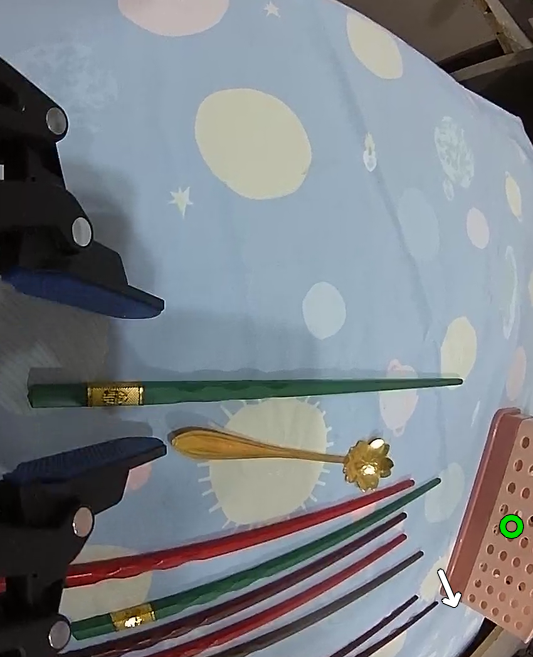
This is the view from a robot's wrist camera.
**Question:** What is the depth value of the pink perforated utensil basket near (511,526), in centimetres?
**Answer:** 23.3 centimeters

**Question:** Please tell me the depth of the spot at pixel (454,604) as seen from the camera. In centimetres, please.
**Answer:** 29.5 centimeters

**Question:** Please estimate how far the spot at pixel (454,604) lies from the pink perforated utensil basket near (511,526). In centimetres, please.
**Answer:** 14.5 centimeters

